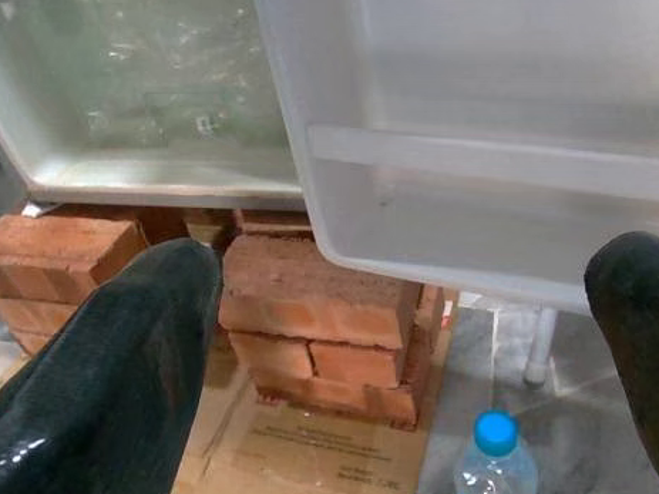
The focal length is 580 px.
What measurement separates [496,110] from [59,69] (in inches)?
22.82

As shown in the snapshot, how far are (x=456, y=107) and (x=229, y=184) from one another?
329 mm

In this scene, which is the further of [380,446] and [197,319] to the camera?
[380,446]

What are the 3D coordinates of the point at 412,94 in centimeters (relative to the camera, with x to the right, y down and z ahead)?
(6.3, -11.7, 43.5)

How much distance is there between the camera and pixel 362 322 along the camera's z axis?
1.944 feet

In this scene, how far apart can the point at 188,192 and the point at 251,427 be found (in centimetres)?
29.9

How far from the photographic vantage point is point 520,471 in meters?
0.448

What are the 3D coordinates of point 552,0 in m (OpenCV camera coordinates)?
(0.140, -0.154, 0.345)

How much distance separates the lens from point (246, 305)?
627 millimetres

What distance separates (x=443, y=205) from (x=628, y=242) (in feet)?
1.262

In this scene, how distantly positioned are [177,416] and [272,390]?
26.56 inches

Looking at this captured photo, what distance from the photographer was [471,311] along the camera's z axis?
2.670 feet

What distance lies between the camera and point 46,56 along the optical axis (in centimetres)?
72.9

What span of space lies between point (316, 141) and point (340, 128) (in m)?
0.024

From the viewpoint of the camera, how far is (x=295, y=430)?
2.352 feet

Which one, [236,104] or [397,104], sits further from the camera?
[236,104]

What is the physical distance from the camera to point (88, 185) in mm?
736

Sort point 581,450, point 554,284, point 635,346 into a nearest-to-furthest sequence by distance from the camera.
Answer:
point 635,346 < point 554,284 < point 581,450

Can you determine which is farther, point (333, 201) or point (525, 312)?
point (525, 312)

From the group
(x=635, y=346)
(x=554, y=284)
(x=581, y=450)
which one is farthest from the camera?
(x=581, y=450)

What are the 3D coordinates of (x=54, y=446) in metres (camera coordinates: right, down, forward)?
(-0.026, 0.019, 0.058)

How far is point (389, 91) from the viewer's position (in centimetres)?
44.2

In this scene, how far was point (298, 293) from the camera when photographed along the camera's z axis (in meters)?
0.602
